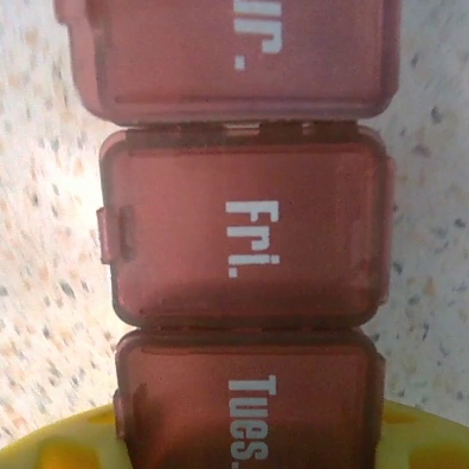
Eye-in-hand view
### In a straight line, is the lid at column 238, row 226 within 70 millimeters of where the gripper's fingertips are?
yes

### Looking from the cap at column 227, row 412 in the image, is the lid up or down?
up

